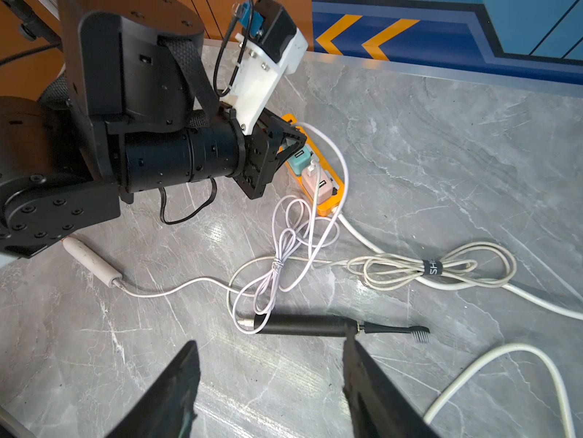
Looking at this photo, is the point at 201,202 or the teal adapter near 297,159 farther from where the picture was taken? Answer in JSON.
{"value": "point at 201,202"}
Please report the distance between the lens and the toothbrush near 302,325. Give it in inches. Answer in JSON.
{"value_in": 13.0}
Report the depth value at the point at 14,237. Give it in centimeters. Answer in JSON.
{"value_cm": 13.3}
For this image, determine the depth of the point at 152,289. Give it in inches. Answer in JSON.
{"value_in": 15.2}
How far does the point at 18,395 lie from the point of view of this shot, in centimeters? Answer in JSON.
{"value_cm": 37.6}
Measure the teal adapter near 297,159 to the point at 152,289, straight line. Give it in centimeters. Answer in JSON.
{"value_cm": 30.2}
